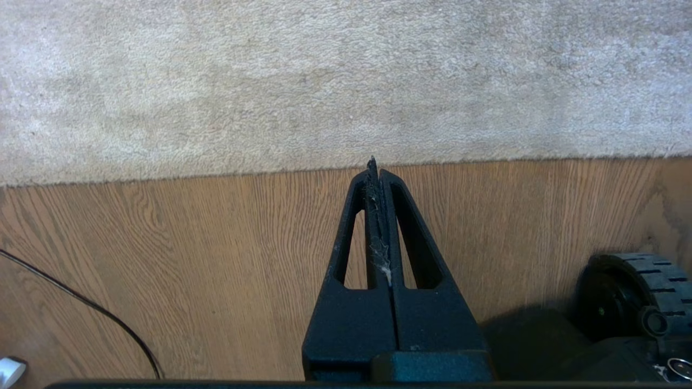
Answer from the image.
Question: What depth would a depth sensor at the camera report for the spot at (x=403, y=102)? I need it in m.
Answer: approx. 0.407 m

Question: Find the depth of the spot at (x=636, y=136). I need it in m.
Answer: approx. 0.396 m

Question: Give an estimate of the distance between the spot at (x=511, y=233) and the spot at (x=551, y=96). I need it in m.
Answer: approx. 0.186 m

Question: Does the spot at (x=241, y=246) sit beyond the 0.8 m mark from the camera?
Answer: no

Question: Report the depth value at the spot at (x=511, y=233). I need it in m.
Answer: approx. 0.483 m

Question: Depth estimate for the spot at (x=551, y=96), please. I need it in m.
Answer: approx. 0.395 m

